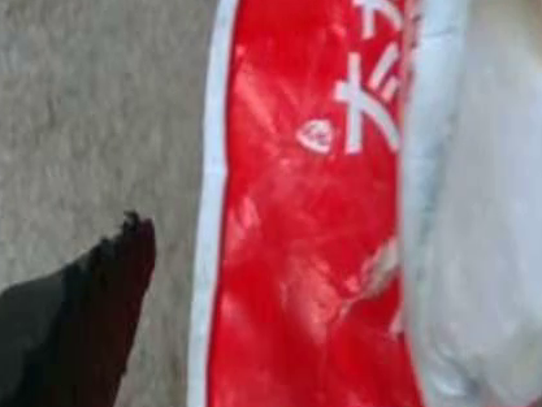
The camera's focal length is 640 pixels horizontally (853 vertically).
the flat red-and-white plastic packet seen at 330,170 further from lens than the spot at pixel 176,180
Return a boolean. false
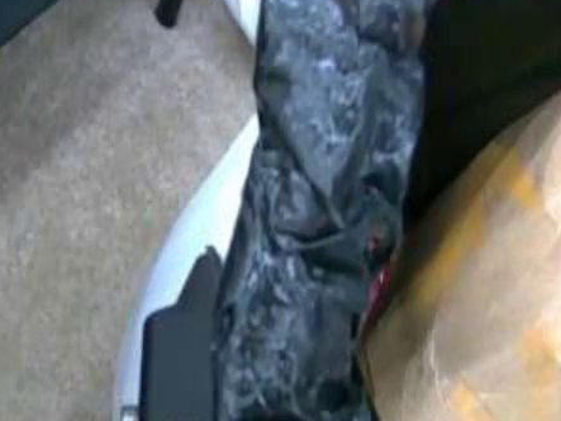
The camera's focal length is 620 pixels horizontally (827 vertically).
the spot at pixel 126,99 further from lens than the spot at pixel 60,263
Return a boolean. true
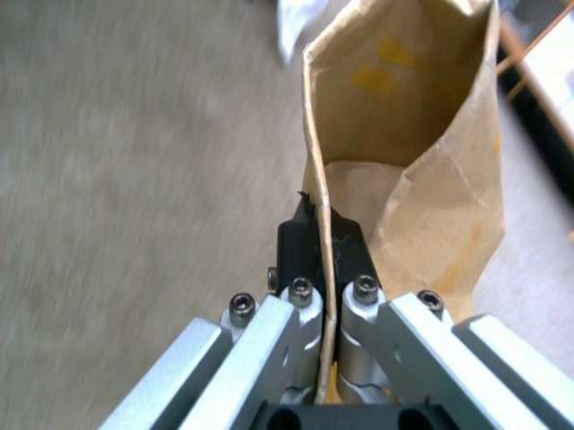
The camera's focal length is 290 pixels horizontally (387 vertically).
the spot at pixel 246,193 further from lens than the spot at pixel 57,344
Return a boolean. true
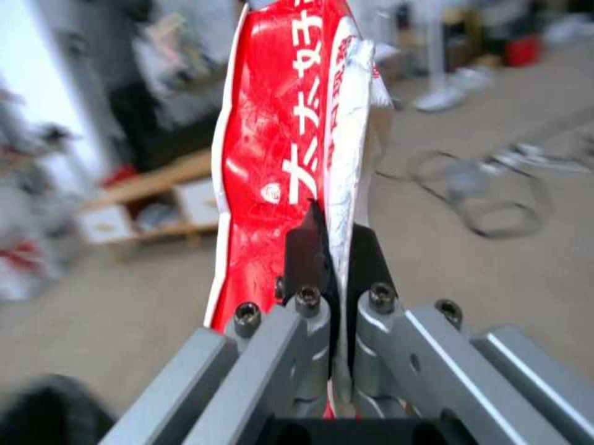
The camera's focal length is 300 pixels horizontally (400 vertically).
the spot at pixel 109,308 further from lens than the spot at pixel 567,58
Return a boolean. false
